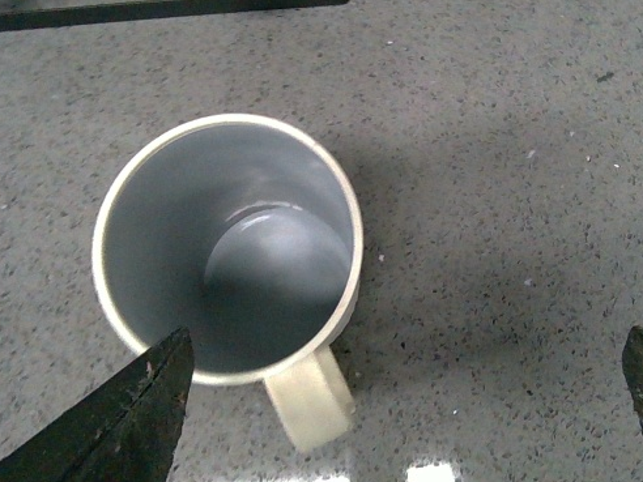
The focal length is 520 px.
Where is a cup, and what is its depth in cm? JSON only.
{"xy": [229, 237], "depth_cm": 25.4}
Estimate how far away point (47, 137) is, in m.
0.27
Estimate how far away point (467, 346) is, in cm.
24.0
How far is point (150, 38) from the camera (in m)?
0.28
